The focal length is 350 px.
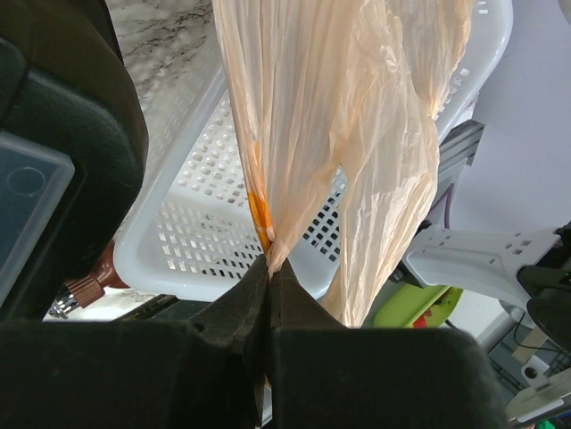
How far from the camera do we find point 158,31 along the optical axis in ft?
0.82

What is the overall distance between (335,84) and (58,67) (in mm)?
106

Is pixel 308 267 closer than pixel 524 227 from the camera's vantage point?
Yes

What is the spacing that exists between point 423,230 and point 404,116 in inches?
13.12

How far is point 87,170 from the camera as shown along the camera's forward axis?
0.07 metres

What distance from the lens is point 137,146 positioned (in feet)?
0.26

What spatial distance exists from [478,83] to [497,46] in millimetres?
35

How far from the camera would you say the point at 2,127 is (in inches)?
2.31

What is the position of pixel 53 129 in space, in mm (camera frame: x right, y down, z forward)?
(-44, -17, 65)

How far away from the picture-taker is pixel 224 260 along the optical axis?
32.2 centimetres

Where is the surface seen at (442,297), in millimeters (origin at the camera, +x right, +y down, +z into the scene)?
(423, 213, 949)

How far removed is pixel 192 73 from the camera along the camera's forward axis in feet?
0.89

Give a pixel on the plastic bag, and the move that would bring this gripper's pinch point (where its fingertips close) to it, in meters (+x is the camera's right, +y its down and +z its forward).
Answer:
(357, 134), offset (0.037, -0.055, 0.003)

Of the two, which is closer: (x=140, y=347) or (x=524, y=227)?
(x=140, y=347)

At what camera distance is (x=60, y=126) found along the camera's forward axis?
65mm

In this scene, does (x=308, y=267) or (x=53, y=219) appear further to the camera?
(x=308, y=267)

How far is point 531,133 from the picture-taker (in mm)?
592

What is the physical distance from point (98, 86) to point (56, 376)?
0.06 meters

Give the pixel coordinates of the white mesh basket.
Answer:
[205,232]
